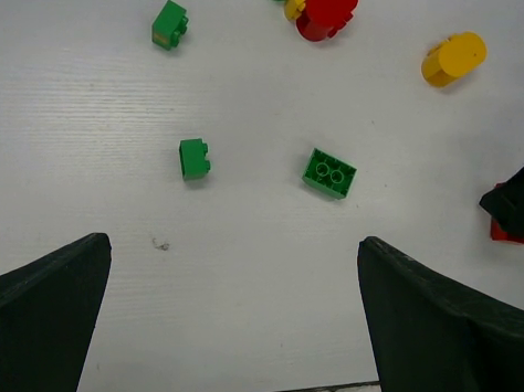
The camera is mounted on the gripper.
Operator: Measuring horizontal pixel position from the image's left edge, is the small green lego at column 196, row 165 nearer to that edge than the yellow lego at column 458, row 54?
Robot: Yes.
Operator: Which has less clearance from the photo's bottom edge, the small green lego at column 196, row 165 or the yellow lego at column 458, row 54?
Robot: The small green lego.
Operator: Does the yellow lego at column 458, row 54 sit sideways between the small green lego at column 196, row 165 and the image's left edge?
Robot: No.
